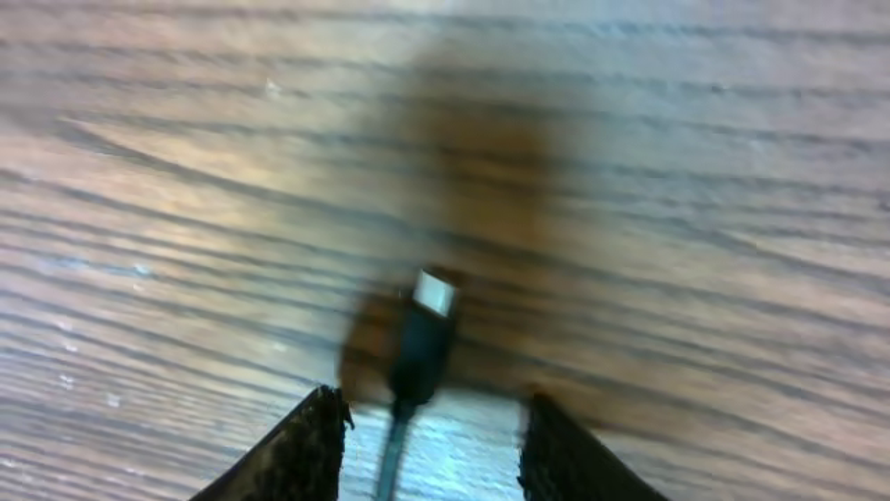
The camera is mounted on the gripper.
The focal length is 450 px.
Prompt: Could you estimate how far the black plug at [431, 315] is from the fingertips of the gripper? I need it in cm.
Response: 2.1

